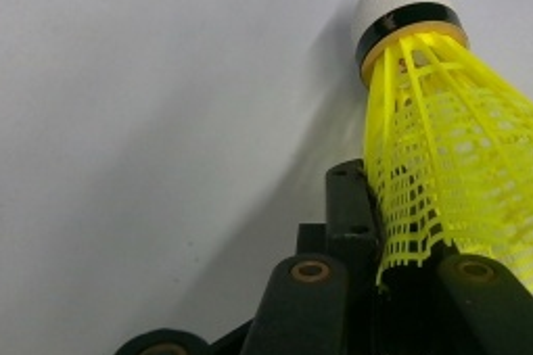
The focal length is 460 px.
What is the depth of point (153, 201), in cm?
11.1
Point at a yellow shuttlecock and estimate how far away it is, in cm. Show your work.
Location: (492, 186)
Opposite edges: (383, 253), (530, 103)
Size in pixels = √((530 − 383)² + (253 − 103)²) = 210 px
Actual size ≈ 4.0 cm
Distance from the camera = focal length × actual size ÷ size in pixels = 460 × 4.0 ÷ 210 = 8.8 cm
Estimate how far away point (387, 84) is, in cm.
8.8
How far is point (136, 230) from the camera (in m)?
0.109
